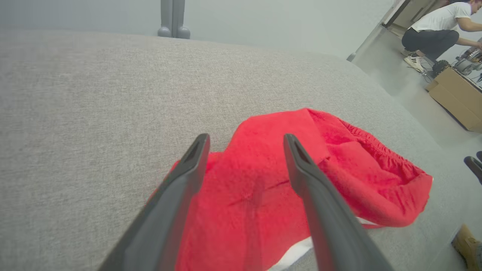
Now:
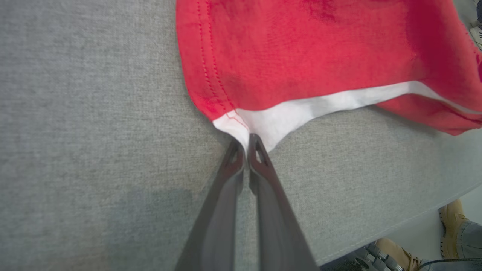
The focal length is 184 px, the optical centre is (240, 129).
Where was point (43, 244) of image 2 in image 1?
out of view
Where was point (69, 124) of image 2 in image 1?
out of view
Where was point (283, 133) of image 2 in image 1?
out of view
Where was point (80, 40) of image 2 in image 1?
out of view
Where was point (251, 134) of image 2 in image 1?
out of view
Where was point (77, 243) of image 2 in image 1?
out of view
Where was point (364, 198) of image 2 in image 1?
out of view
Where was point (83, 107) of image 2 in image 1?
out of view
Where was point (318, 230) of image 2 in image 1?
out of view
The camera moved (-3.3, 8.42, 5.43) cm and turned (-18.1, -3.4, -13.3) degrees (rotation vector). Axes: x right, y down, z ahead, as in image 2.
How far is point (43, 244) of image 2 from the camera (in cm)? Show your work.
In image 1: out of view, so can't triangulate
Depth by eye ≈ 7.1 cm
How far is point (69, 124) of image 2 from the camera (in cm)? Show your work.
In image 1: out of view, so can't triangulate
Depth by eye ≈ 7.9 cm
